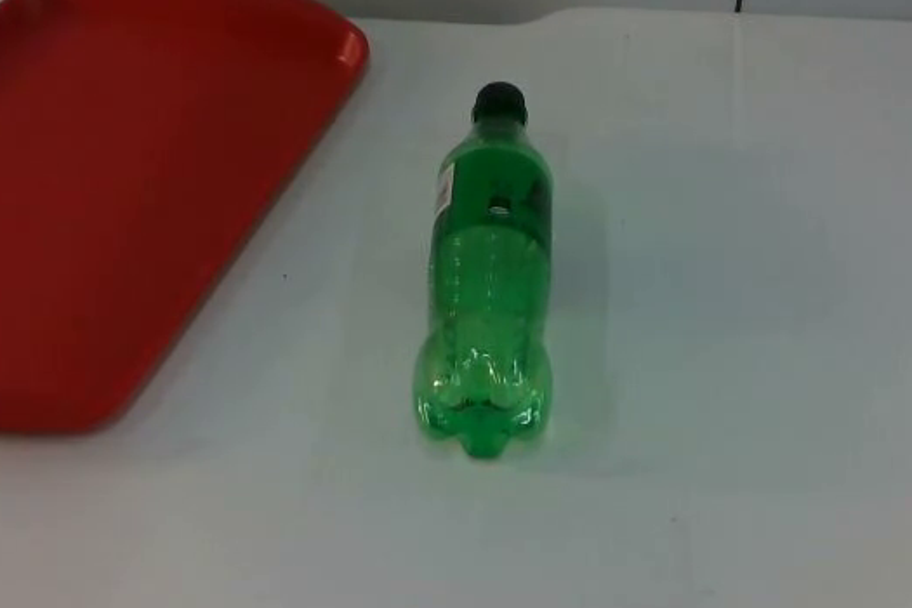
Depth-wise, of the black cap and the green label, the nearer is the green label.
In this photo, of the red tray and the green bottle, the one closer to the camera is the green bottle.
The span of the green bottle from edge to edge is 5.6 cm.
